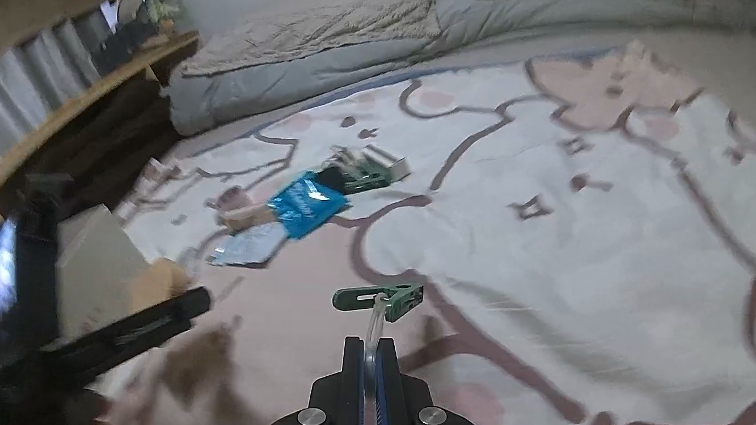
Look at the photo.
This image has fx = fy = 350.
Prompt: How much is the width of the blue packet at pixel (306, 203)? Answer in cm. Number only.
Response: 5.7

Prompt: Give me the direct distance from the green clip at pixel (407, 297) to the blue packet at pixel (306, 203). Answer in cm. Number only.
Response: 19.6

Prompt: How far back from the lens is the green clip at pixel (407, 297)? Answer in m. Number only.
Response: 0.161

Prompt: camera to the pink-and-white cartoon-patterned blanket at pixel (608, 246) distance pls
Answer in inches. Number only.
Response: 7.2

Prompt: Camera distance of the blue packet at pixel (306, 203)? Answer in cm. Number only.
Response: 32.7

